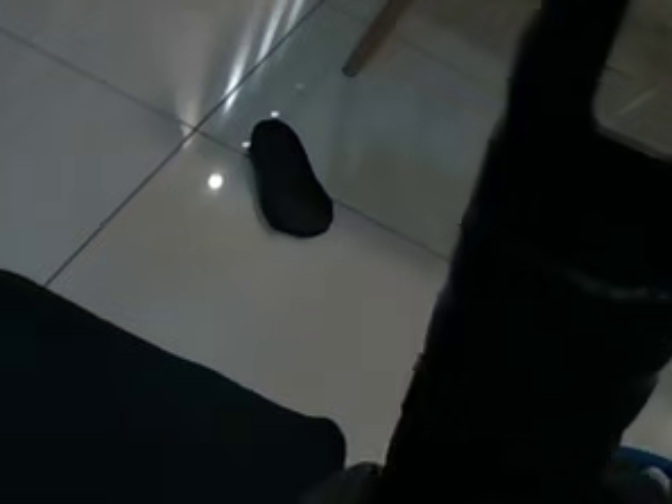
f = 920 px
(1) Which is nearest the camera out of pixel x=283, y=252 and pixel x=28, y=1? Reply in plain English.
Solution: Of the two, pixel x=283, y=252 and pixel x=28, y=1, the one nearest the camera is pixel x=283, y=252.
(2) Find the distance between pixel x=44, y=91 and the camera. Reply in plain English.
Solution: In camera coordinates, pixel x=44, y=91 has a depth of 114.0 cm.
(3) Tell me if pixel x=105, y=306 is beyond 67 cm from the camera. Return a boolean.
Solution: true
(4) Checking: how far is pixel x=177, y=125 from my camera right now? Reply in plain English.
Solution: In camera coordinates, pixel x=177, y=125 has a depth of 117.8 cm.
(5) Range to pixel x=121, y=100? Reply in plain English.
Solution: From where the picture was taken, pixel x=121, y=100 is about 117.4 cm away.
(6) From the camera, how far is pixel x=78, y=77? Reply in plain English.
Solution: In camera coordinates, pixel x=78, y=77 has a depth of 117.7 cm.
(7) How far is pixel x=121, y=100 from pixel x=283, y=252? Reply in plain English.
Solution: A straight line from pixel x=121, y=100 to pixel x=283, y=252 would be 29.4 cm long.
